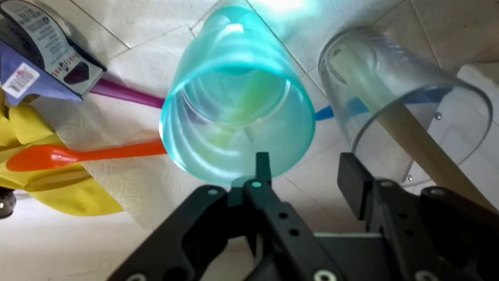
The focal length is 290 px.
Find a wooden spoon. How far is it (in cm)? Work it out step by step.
Location: (425, 146)
Endpoints: (400, 145), (421, 126)
Span in pixels = √((421 − 400)² + (145 − 126)²) = 28 px
Physical span ≈ 2.0 cm
Distance from the camera = focal length × physical span / span in pixels = 290 × 2.0 / 28 = 20.7 cm
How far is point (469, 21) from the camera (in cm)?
27.2
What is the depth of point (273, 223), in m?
0.092
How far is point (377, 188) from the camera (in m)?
0.125
